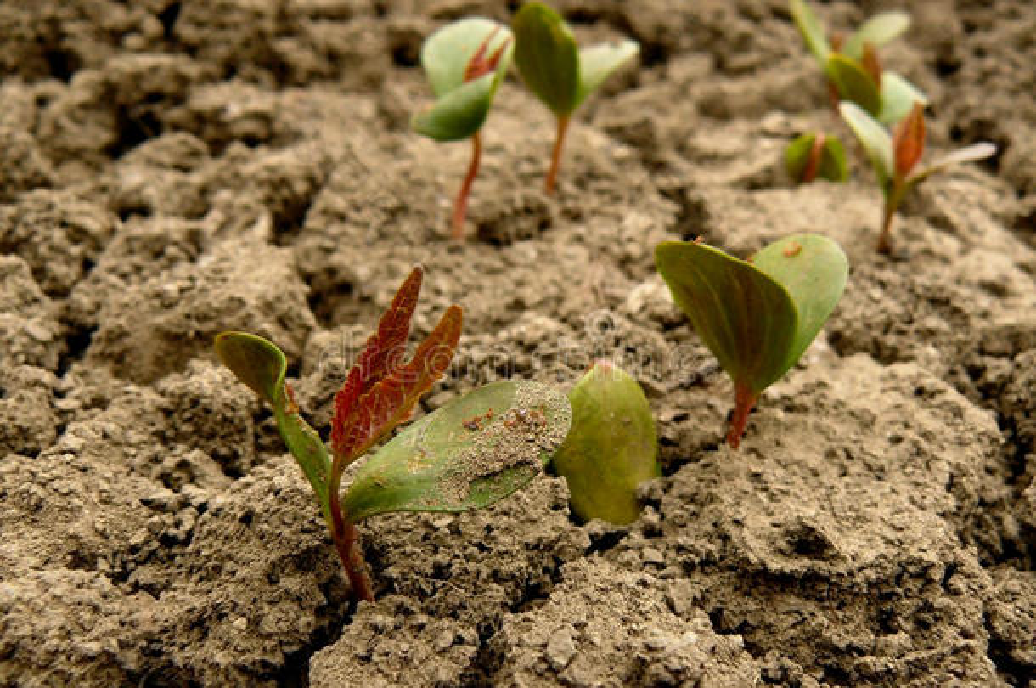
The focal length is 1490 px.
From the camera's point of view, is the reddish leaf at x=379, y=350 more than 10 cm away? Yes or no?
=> yes
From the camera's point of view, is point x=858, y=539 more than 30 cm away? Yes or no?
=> no
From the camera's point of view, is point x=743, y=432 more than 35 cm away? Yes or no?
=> no
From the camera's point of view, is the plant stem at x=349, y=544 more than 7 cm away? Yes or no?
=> yes
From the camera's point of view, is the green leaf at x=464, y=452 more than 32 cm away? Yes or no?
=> no
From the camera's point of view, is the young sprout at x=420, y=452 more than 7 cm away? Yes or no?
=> yes
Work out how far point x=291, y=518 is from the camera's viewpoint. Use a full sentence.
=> From where the picture was taken, point x=291, y=518 is about 14.5 cm away.
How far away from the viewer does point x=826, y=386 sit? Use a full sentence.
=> The estimated depth of point x=826, y=386 from the camera is 16.6 cm.
